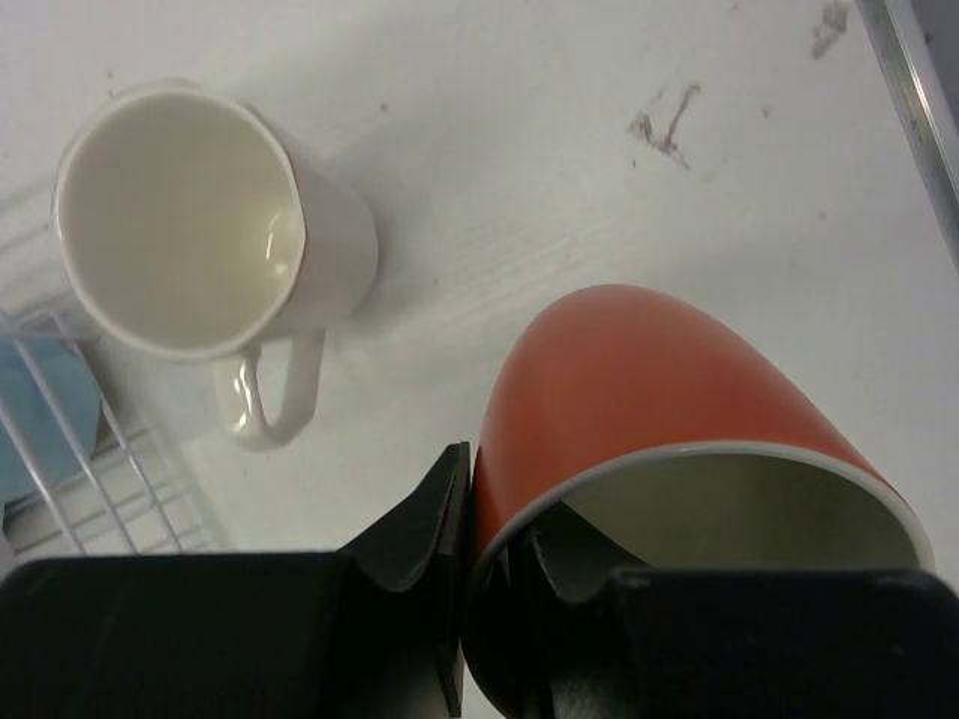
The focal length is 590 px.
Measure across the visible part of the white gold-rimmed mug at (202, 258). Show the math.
True span ~ 8.0 cm
Opposite edges: (133, 346), (290, 149)
Apparent span = sqrt((290 - 133)**2 + (346 - 149)**2) = 252 px
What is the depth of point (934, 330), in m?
0.271
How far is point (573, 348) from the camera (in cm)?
11.0
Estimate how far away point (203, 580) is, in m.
0.033
